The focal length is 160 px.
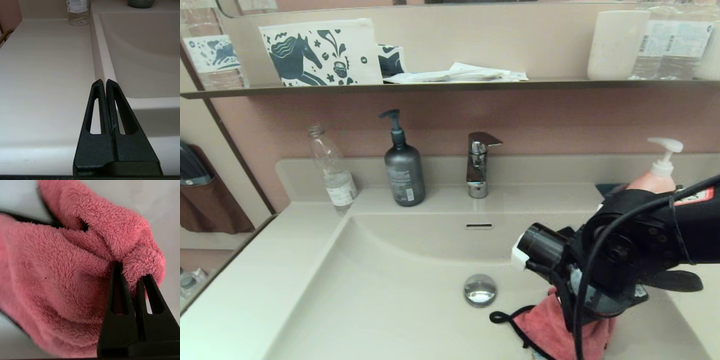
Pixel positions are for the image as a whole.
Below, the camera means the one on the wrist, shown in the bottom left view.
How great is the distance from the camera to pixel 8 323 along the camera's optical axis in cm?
17.9

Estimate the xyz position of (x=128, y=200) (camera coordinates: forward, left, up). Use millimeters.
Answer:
(150, -37, 67)

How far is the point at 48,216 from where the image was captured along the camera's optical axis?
158mm

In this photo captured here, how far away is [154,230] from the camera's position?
0.513 feet

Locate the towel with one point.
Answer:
(57, 275)

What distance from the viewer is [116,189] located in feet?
0.486

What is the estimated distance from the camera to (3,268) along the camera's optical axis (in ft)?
0.484

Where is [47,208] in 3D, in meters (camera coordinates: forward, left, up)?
(0.156, 0.038, 0.056)

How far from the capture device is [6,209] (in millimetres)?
150

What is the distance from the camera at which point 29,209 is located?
0.153 meters

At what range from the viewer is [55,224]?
15.6 centimetres
